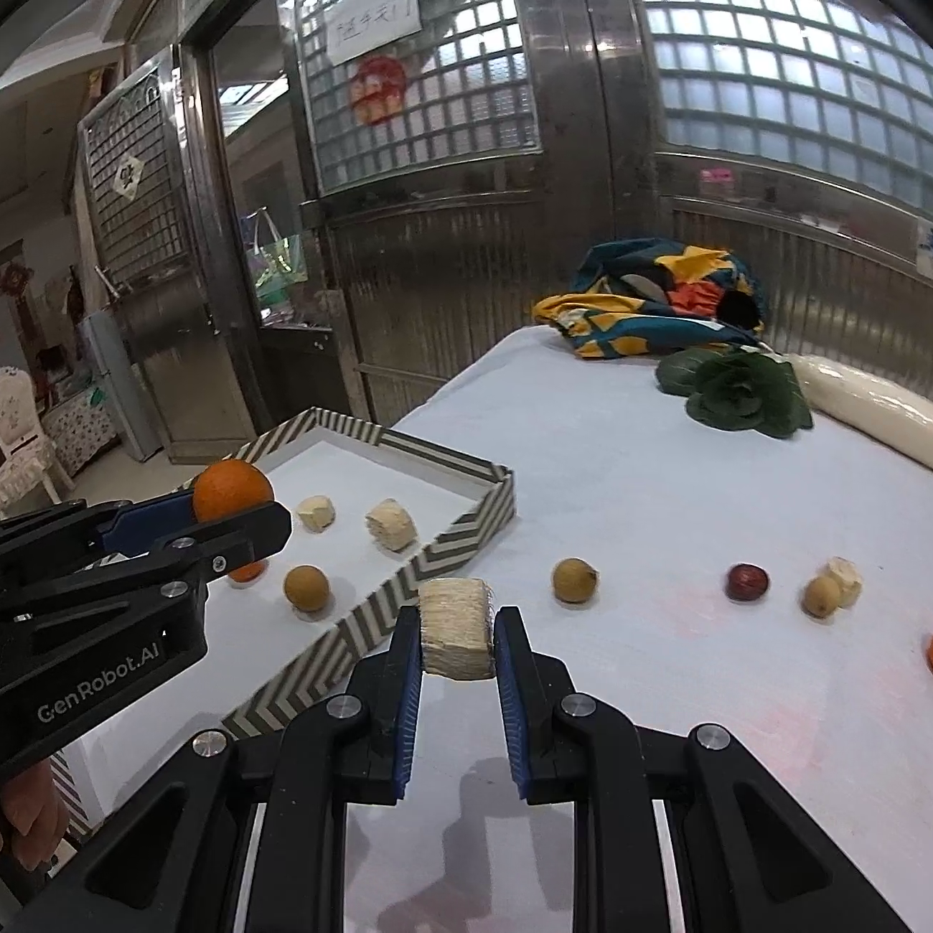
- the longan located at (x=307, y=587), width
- 3.0 centimetres wide.
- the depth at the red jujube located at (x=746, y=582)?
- Somewhere near 20.7 centimetres.
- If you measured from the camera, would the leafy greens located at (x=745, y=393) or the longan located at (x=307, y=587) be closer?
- The longan is the nearer one.
